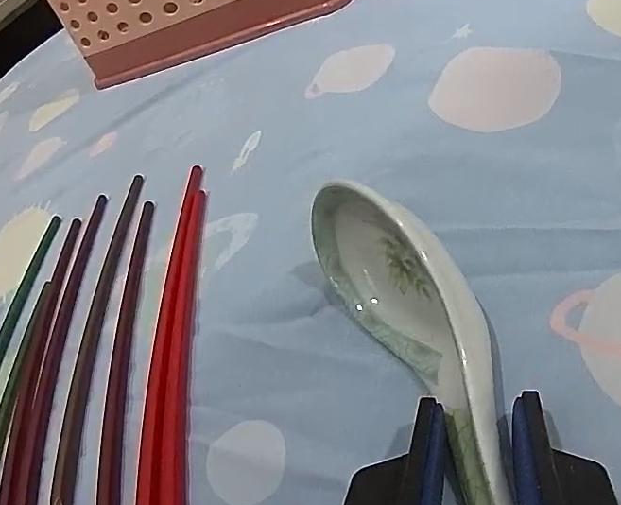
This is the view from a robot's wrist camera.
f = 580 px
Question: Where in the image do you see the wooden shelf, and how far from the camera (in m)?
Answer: I can't spot any wooden shelf.

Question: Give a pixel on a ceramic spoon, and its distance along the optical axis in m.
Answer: x=410, y=291, 0.146 meters

